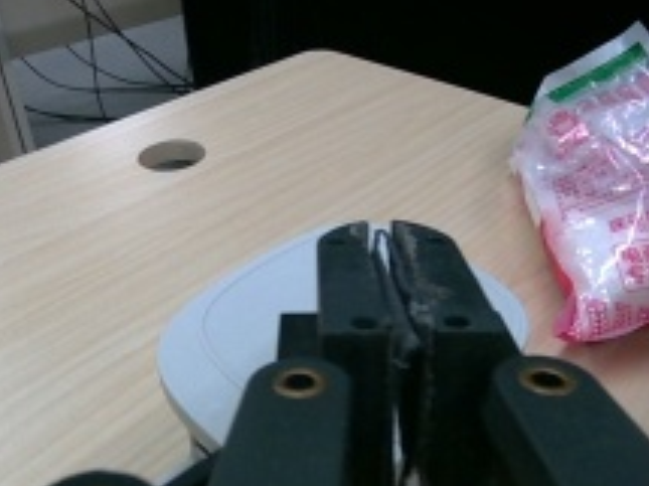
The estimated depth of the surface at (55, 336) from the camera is 324 mm.
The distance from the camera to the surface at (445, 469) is 82 mm.
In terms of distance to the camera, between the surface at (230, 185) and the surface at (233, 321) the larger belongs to the surface at (230, 185).
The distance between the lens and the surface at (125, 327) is 329 mm.
